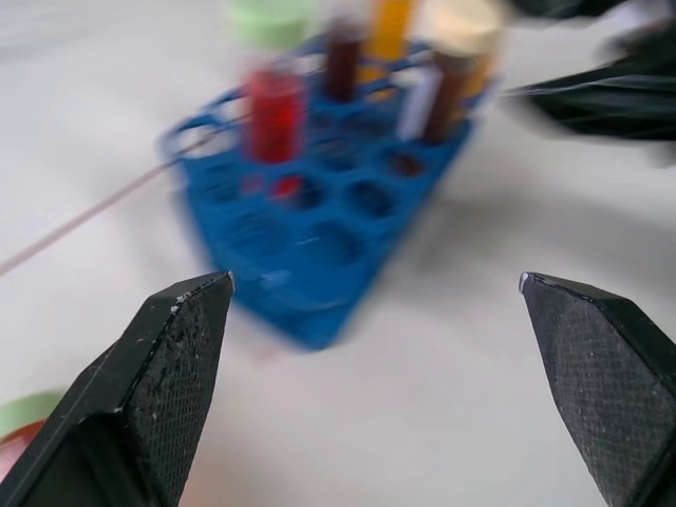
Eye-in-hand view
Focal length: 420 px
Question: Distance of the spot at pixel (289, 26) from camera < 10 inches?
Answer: Yes

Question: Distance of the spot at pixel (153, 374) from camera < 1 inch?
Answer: No

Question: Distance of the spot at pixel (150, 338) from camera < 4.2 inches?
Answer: Yes

